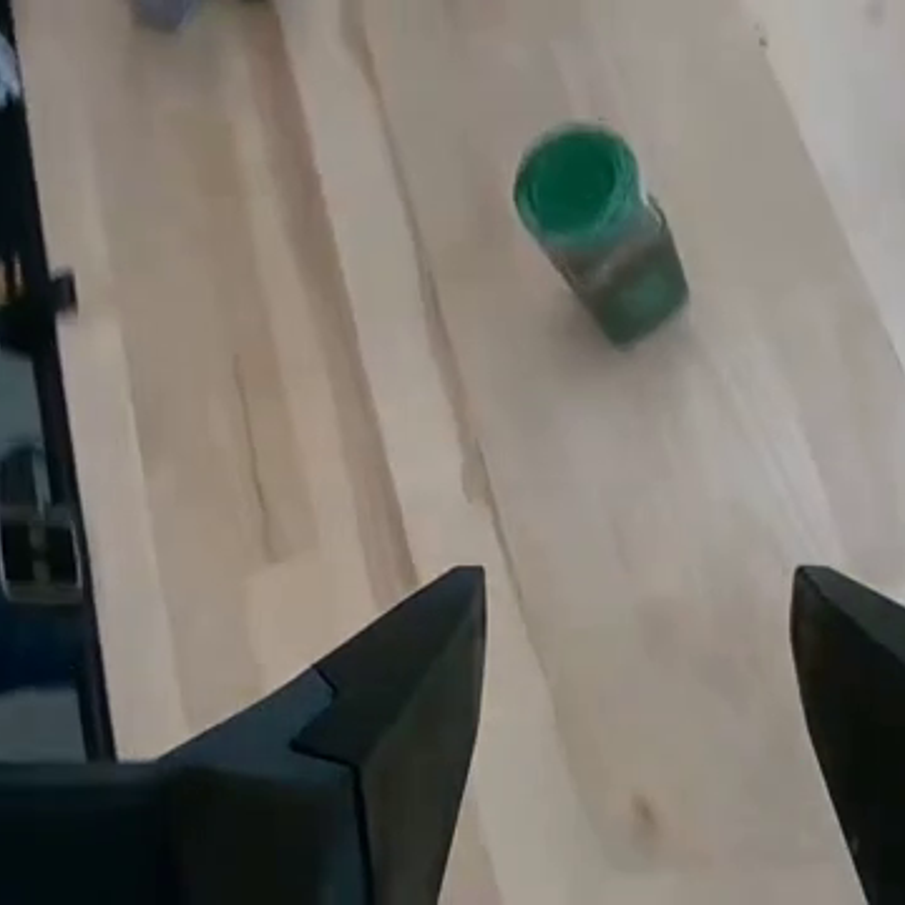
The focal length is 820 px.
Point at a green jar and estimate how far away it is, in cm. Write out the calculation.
Pixel: (589, 209)
Edges: (556, 264), (647, 197)
Size in the image = sqrt((647 - 556)^2 + (264 - 197)^2) = 113 px
True size: about 3.9 cm
Distance from the camera = focal length * true size / size in the image = 820 * 3.9 / 113 = 28.3 cm
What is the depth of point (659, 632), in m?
0.350
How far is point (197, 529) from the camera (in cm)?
42.2
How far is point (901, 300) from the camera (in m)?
0.347
